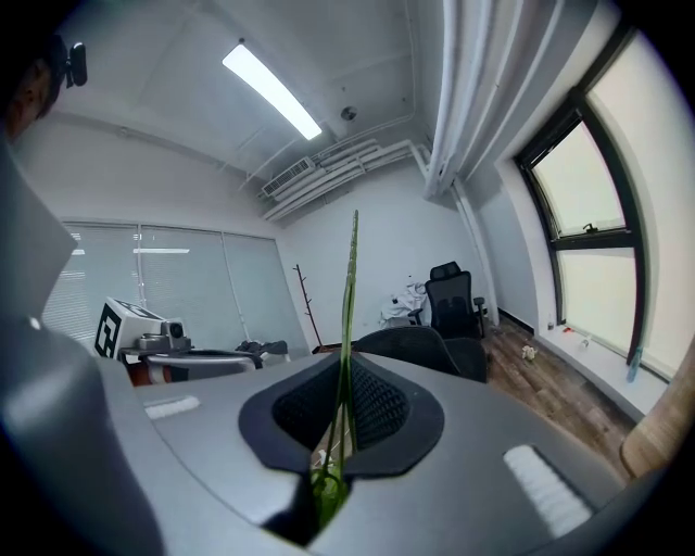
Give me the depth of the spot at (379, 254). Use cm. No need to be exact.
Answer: 251
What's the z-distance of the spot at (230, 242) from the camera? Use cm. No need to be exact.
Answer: 201
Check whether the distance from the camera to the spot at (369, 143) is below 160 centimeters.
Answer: No
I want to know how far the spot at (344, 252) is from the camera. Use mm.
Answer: 2709
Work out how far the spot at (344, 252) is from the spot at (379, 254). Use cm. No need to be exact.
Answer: 58
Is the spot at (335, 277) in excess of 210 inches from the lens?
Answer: No
